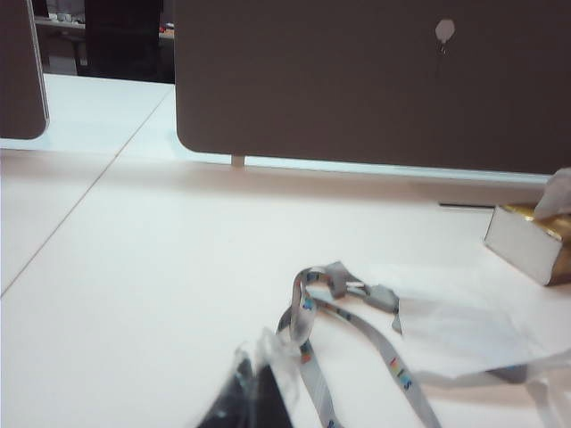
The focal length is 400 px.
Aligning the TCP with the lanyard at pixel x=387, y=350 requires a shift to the right.
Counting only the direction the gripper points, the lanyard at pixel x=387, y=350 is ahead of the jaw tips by 17 centimetres.
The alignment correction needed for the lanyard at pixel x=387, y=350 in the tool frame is 8 centimetres to the right and 17 centimetres down.
